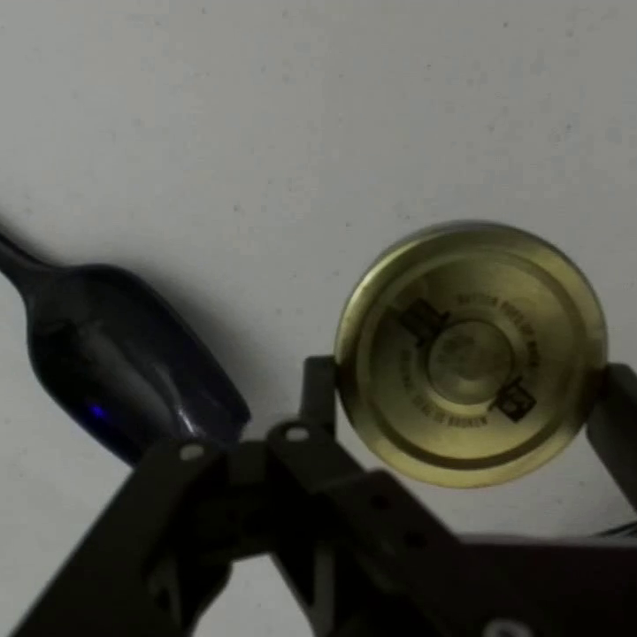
> gripper aperture needed for the round gold lid?
a) 65 mm
b) 34 mm
a) 65 mm
> distance from camera to the spoon?
a) 215 mm
b) 311 mm
c) 449 mm
d) 649 mm
a) 215 mm
> Distance of the round gold lid from the lens?
a) 308 mm
b) 218 mm
c) 155 mm
d) 109 mm
c) 155 mm
